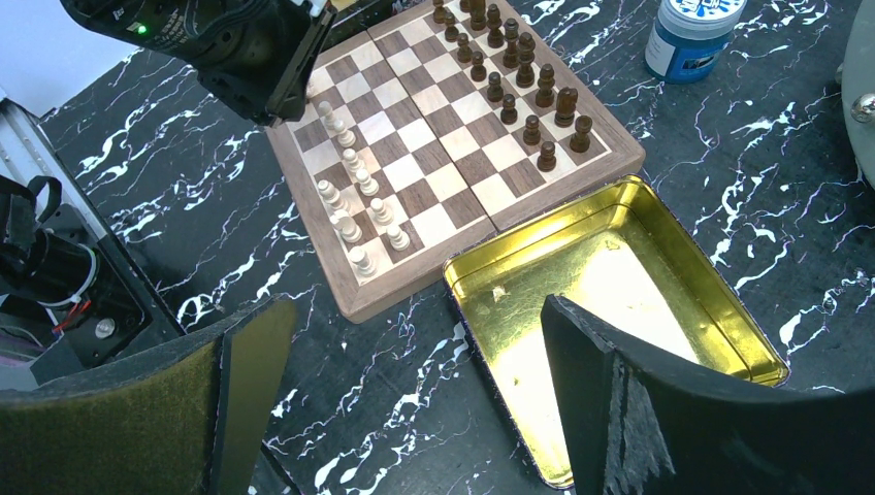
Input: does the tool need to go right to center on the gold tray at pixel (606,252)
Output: Yep
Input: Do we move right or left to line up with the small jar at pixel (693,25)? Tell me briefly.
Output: Easy: right.
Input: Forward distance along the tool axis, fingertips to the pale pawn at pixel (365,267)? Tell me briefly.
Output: About 14.1 centimetres.
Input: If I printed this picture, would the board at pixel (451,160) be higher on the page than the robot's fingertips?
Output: Yep.
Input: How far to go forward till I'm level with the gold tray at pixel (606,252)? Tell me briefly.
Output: Around 15.1 centimetres to go.
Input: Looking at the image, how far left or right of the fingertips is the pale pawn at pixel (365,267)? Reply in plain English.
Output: 4.9 centimetres to the left to line up with the pale pawn at pixel (365,267).
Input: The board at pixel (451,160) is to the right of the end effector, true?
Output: Yep
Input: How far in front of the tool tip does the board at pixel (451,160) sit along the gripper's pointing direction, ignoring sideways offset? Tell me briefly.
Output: 23.9 centimetres or so.
